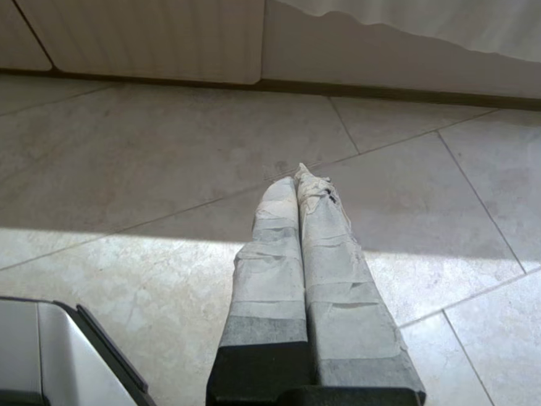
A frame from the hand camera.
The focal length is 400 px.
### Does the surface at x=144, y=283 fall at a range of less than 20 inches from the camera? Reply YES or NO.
NO

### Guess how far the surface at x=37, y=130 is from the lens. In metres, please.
0.820 metres

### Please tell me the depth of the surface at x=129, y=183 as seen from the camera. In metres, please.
0.781 metres

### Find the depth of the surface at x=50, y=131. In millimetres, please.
821 millimetres

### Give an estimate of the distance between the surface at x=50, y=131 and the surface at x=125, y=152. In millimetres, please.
170 millimetres

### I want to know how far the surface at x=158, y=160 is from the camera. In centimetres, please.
80.6 centimetres

